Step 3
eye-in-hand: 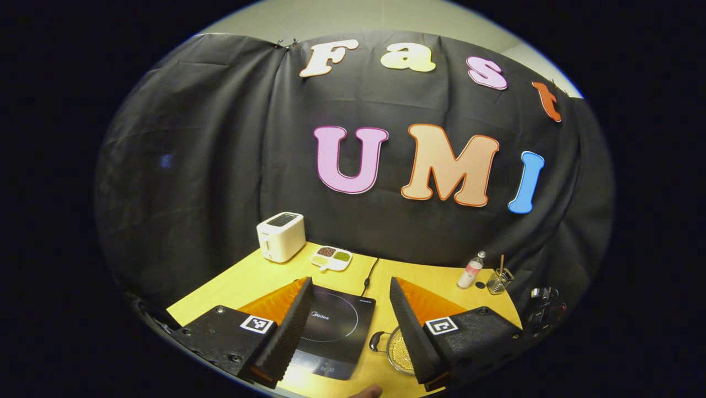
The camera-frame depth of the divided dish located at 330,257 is 694 millimeters.
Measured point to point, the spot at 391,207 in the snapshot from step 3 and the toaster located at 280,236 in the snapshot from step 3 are 428 millimeters apart.
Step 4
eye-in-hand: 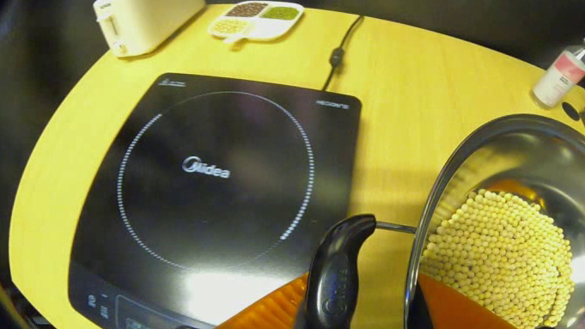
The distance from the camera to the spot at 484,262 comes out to 156 millimeters.
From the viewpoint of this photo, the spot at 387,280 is 220 millimeters away.
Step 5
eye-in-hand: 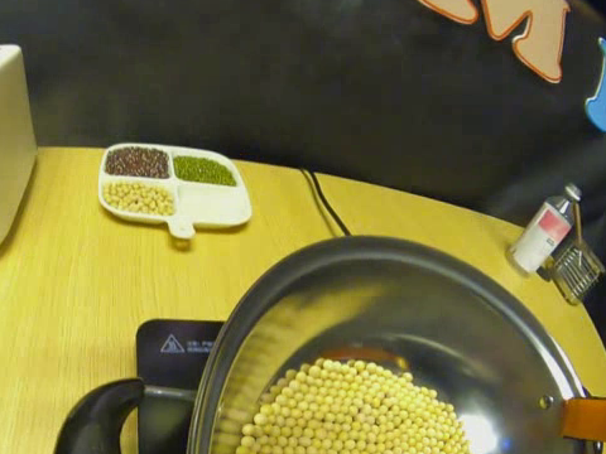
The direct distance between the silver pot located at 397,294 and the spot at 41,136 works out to 416 millimeters.
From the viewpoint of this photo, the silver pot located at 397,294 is 236 millimeters away.
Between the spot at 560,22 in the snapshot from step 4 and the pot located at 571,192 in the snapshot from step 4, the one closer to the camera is the pot located at 571,192 in the snapshot from step 4.
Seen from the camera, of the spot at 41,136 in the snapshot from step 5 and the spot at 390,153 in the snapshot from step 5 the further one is the spot at 390,153 in the snapshot from step 5.
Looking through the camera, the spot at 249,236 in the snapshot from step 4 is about 214 millimeters away.
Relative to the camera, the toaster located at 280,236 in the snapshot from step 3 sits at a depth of 585 millimeters.
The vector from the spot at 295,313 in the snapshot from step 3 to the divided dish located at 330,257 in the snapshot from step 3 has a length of 634 millimeters.
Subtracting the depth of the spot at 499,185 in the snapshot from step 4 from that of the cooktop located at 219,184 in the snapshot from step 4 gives 60 millimeters.
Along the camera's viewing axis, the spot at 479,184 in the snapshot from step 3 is 526 millimeters out.
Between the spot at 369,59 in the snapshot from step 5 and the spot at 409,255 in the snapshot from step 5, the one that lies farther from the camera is the spot at 369,59 in the snapshot from step 5.
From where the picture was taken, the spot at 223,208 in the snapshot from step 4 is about 227 millimeters away.
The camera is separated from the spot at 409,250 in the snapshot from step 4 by 233 millimeters.
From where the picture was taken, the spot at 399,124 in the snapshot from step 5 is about 544 millimeters away.
